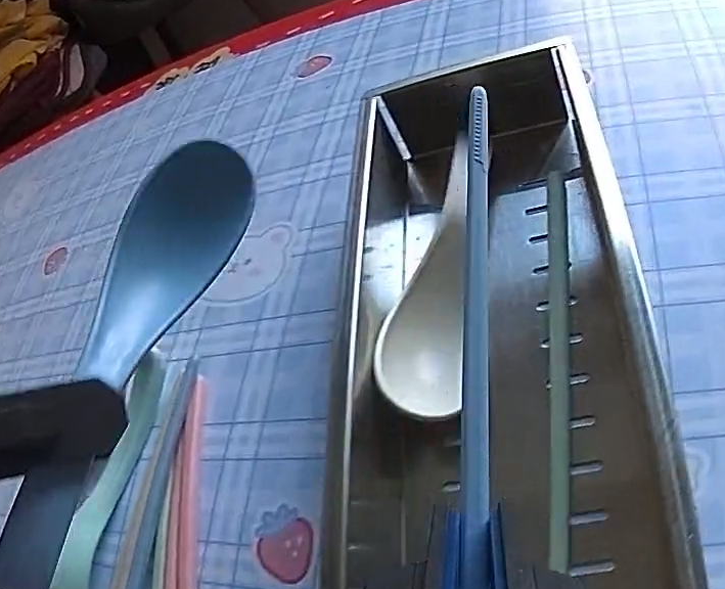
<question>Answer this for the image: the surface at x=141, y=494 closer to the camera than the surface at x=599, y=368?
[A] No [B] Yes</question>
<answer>A</answer>
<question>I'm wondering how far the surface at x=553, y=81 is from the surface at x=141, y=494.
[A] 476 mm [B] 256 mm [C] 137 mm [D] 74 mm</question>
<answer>B</answer>
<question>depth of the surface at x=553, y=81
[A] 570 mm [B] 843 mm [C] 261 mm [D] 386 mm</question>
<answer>C</answer>
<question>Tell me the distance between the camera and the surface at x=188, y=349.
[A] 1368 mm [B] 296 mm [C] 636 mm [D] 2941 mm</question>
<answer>B</answer>
